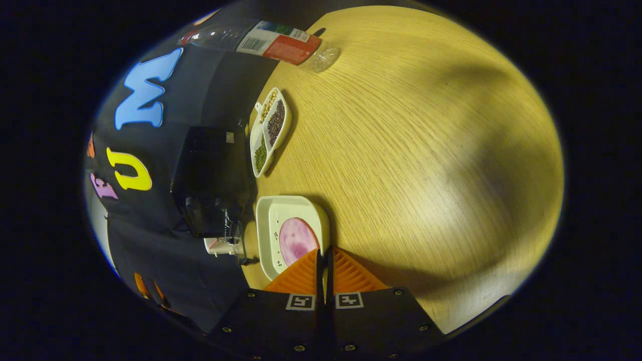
What's the range from the camera to the oven at (210, 170)?
[A] 11.1 inches
[B] 20.3 inches
A
What's the range from the camera to the white square plate at (274, 220)?
[A] 8.9 inches
[B] 18.4 inches
[C] 37.9 inches
[D] 77.9 inches
A
What's the range from the camera to pixel (390, 281)?
[A] 3.7 inches
[B] 7.3 inches
[C] 1.9 inches
[D] 0.9 inches
A
What's the range from the camera to the wooden table at (411, 150)?
[A] 3.6 inches
[B] 5.2 inches
A
